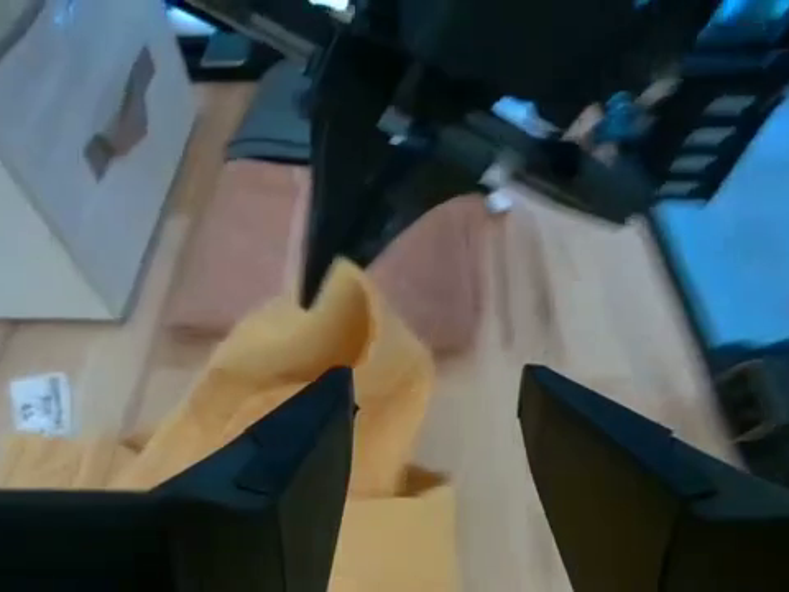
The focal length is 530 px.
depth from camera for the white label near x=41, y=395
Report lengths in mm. Relative to the camera, the white label near x=41, y=395 sits at a depth of 380 millimetres.
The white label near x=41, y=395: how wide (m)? Measured across, the white label near x=41, y=395 comes to 0.042 metres.
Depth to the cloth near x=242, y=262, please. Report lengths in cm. The cloth near x=242, y=262 lies at roughly 43.2 centimetres from the camera.
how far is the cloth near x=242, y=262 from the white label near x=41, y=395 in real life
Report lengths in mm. The Euclidean distance from the white label near x=41, y=395 to the cloth near x=242, y=262 measures 174 millimetres.
